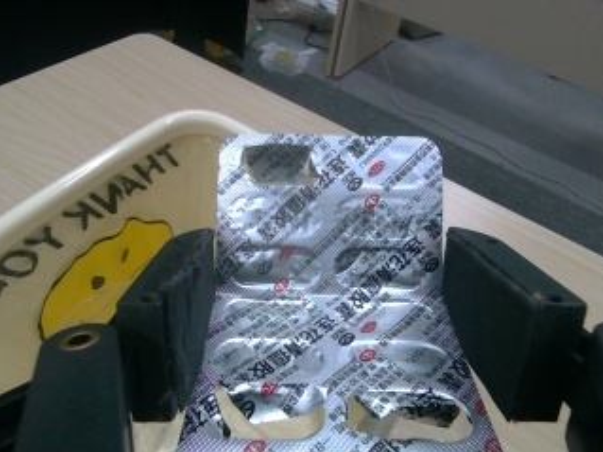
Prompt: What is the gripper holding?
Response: A silver foil blister pack

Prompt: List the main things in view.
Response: Foil pill pack, black gripper fingers, cream bin, table, floor

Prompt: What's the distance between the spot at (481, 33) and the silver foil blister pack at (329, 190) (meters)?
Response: 1.51 metres

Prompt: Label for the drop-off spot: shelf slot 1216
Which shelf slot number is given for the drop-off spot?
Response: The drop-off spot is shelf slot 1216.

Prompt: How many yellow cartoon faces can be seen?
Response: One

